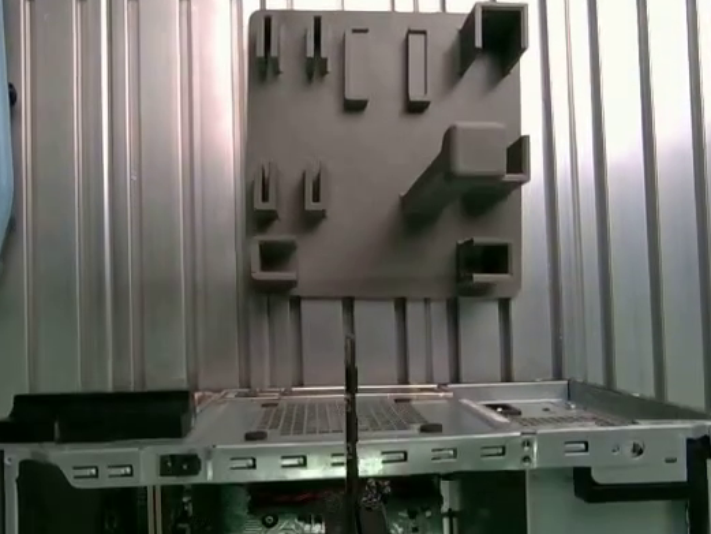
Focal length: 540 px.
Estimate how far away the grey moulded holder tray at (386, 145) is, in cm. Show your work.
Real span ≈ 21.5 cm
Opposite edges: (387, 12), (387, 297)
Apparent span = 297 − 12 = 285 px
Depth = focal length × real span ÷ apparent span = 540 × 21.5 ÷ 285 = 40.7 cm
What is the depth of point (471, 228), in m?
0.407
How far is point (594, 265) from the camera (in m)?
0.414
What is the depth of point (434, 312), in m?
0.412
